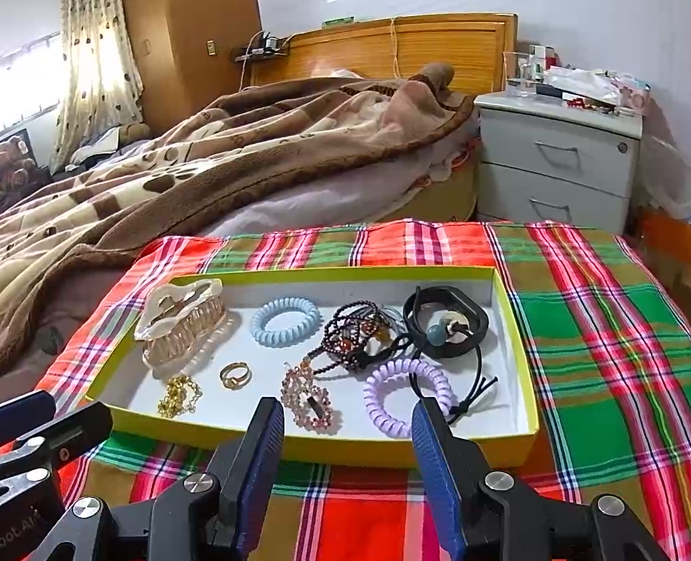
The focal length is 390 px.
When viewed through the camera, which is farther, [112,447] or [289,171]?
[289,171]

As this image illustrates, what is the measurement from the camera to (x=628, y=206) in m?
0.677

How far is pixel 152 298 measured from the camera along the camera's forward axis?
284 mm

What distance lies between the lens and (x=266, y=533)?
0.532ft

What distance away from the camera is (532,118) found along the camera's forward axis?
2.431ft

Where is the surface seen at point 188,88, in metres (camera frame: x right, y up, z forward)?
(-0.816, 1.023, 1.729)

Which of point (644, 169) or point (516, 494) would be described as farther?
point (644, 169)

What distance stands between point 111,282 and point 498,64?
121.7 cm

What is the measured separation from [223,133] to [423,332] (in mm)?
1056

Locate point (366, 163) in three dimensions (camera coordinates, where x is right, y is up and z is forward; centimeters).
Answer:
(3.7, 21.5, 68.3)

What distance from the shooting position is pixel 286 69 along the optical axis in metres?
1.744

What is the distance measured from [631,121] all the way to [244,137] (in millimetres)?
1014

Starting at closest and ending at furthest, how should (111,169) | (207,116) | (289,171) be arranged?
(289,171), (111,169), (207,116)

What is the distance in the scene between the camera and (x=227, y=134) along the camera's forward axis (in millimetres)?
1079

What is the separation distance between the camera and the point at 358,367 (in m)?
0.247

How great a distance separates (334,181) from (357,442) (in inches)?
21.78

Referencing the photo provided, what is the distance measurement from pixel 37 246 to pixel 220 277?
0.672 metres

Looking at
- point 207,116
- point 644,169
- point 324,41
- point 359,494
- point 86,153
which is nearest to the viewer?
point 359,494

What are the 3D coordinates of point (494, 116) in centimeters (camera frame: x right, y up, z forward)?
(34.7, 39.0, 80.2)

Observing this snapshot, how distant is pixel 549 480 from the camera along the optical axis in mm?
165

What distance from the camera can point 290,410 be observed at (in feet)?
0.748

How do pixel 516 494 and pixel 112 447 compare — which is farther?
pixel 112 447

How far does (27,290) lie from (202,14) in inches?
70.92
